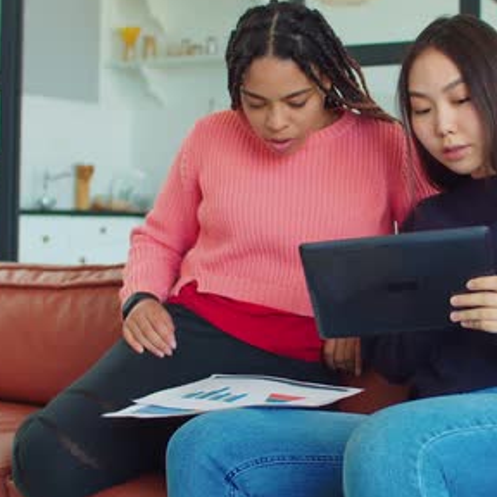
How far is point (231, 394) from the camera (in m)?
1.489
